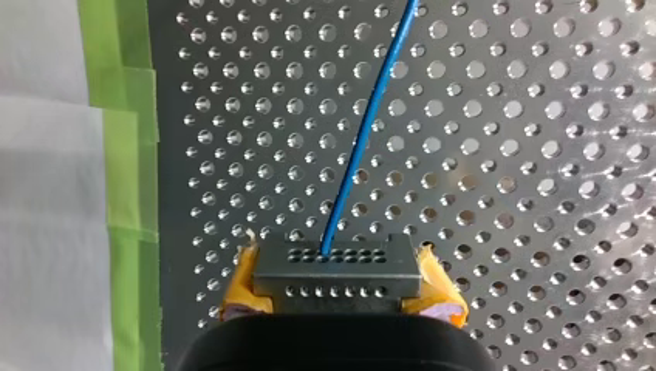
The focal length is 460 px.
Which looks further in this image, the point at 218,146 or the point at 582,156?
the point at 218,146

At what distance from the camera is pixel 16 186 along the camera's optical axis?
35.2cm

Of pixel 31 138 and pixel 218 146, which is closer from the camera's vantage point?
pixel 218 146

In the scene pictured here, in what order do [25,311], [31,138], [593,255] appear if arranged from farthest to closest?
[25,311] > [31,138] > [593,255]

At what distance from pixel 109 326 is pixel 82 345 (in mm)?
36

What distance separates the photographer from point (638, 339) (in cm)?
25.3

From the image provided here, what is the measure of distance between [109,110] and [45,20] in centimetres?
7.2

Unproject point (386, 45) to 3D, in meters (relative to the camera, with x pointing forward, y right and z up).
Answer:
(0.253, 0.030, 0.083)

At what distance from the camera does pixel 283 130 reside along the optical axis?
279 mm

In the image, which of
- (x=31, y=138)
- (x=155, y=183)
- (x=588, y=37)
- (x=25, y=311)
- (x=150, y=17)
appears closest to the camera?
(x=588, y=37)

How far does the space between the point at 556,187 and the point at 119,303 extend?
0.30 metres

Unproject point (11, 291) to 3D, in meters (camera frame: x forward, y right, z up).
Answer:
(0.388, -0.264, -0.077)

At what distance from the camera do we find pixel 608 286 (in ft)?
0.82

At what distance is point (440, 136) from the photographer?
0.843 ft

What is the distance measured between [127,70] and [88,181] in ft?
0.28

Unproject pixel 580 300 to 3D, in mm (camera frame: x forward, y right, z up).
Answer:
(259, 139, -57)

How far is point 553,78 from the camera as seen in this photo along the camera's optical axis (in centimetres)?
23.6

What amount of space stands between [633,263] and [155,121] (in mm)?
290

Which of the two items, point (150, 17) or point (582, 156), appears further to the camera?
point (150, 17)

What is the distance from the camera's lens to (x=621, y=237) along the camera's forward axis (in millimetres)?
244

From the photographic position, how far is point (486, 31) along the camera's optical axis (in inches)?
9.43

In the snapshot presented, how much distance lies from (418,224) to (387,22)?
11.4cm

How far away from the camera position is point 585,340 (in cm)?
26.1
